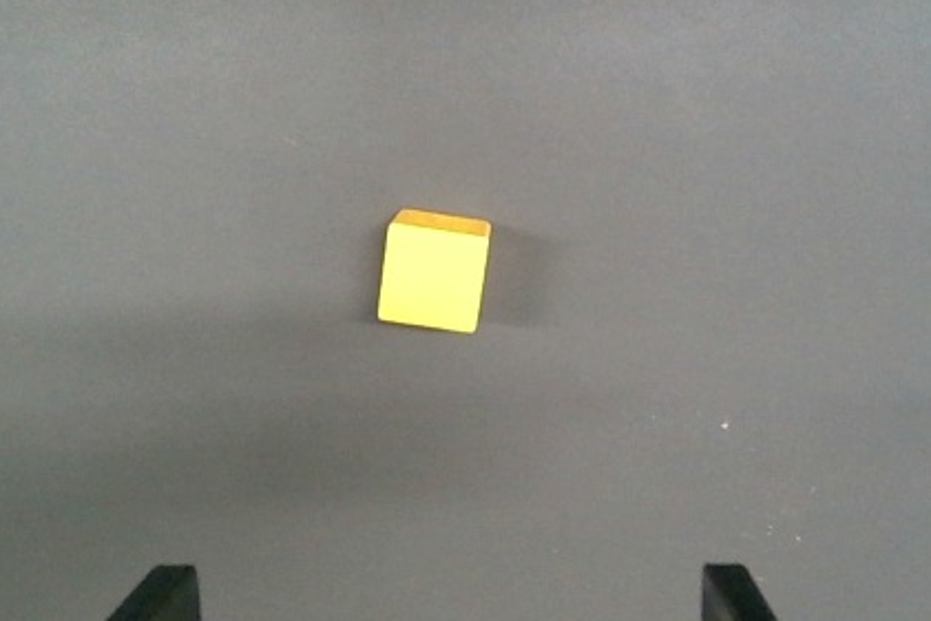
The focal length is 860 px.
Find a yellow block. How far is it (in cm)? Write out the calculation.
Location: (432, 272)
Edge pixels: (385, 264), (484, 277)
Size in pixels = √((484 - 385)² + (277 - 264)²) = 100 px
Actual size ≈ 4.9 cm
Depth = focal length · actual size / size in pixels = 860 · 4.9 / 100 = 42.1 cm
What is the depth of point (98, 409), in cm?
49.5
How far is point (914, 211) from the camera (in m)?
0.466
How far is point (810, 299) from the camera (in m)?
0.478
